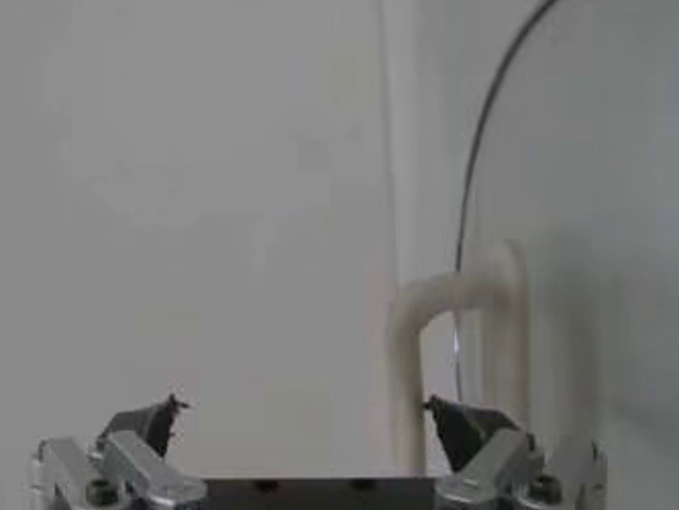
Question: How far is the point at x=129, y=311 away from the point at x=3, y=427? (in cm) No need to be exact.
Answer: 14cm.

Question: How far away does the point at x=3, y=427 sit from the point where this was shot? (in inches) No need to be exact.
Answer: 20in.

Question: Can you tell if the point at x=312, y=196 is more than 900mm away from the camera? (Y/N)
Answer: N.

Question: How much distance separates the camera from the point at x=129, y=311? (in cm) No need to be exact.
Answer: 53cm.

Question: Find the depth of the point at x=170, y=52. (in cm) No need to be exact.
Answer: 54cm.

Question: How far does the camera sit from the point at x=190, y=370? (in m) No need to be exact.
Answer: 0.54m.

